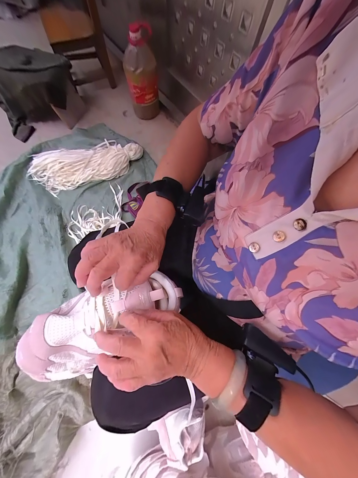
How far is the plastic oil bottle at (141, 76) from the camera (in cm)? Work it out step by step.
Opposite edges: (136, 21), (144, 120)
Actual span ~ 49.7 cm
Apparent span = sqrt((144 - 136)**2 + (120 - 21)**2) = 99 px
Focal length ~ 180 px
Distance from the camera = focal length * actual span / apparent span = 180 * 49.7 / 99 = 90.4 cm
